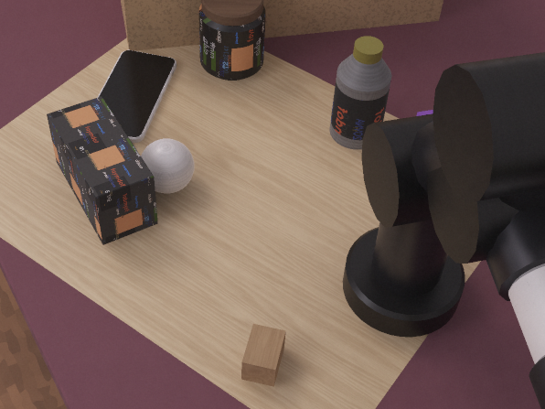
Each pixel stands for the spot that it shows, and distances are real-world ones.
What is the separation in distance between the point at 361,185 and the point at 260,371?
0.869ft

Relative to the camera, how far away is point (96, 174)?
2.726 ft

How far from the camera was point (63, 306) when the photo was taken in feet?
2.685

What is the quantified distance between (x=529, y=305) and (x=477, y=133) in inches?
4.82

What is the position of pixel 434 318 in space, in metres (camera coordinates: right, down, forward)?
(0.148, 0.104, 0.792)

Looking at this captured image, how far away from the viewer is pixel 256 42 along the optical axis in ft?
3.284

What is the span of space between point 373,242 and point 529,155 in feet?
1.127

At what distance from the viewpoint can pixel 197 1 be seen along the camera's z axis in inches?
40.46

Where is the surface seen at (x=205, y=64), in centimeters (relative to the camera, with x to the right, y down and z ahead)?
(-7.9, -16.5, 102.9)

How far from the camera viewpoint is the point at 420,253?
75.1 centimetres

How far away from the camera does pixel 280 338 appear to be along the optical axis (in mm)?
771

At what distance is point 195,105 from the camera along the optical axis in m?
1.004

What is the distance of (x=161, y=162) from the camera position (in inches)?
34.39

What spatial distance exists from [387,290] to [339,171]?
0.187 meters

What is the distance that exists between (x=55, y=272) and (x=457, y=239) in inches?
16.28

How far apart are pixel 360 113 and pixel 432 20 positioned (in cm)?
26.9

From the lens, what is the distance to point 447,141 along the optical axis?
561mm

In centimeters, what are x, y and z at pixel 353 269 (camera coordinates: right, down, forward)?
(7.6, 6.1, 81.7)
